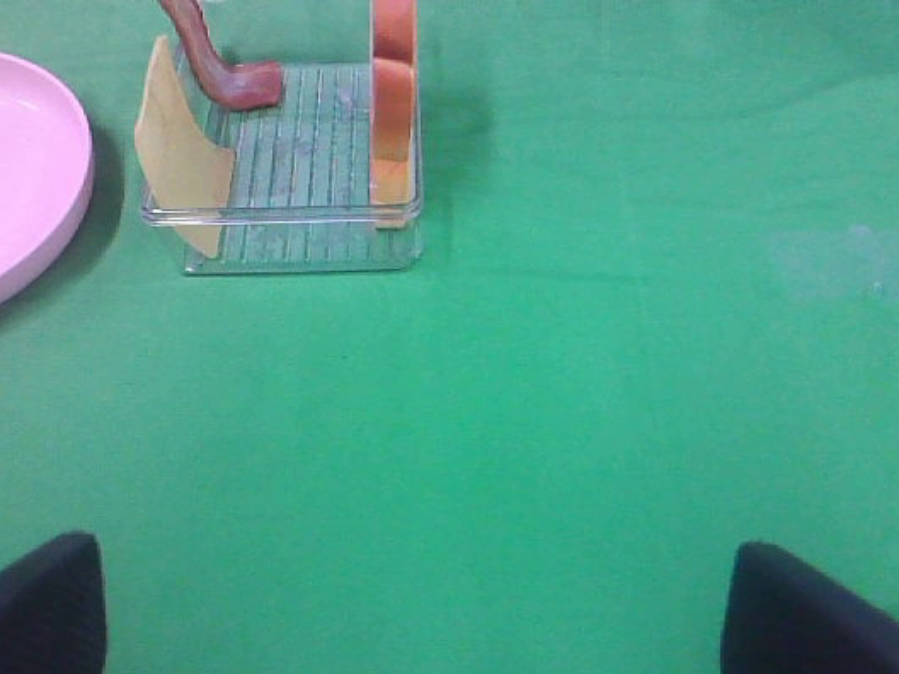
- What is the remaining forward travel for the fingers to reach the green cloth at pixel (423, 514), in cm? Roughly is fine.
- 21 cm.
